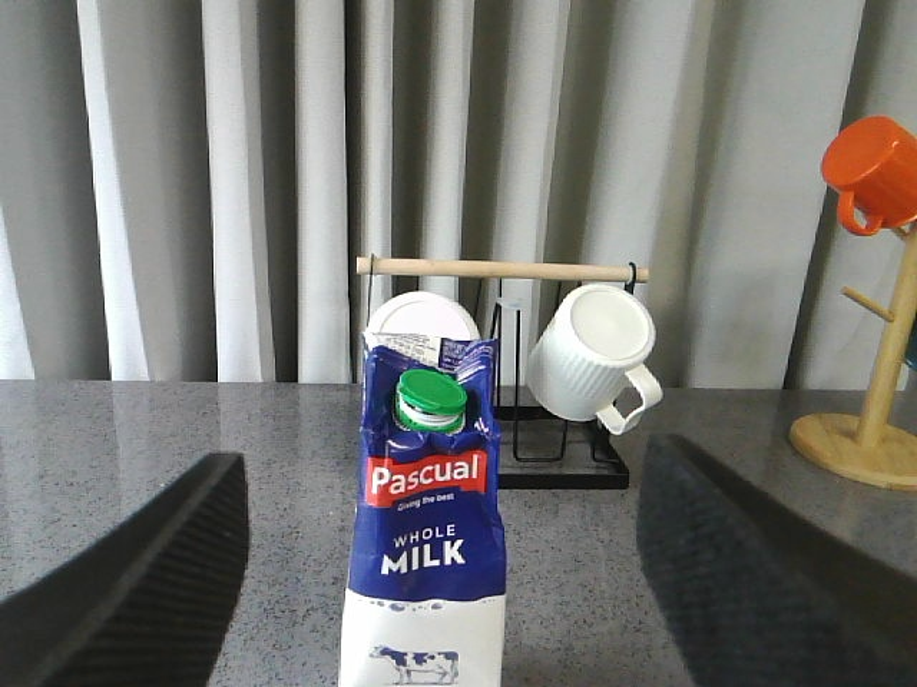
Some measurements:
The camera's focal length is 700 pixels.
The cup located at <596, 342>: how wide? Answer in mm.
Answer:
Maybe 98 millimetres.
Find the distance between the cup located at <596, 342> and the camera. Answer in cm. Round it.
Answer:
It's 53 centimetres away.
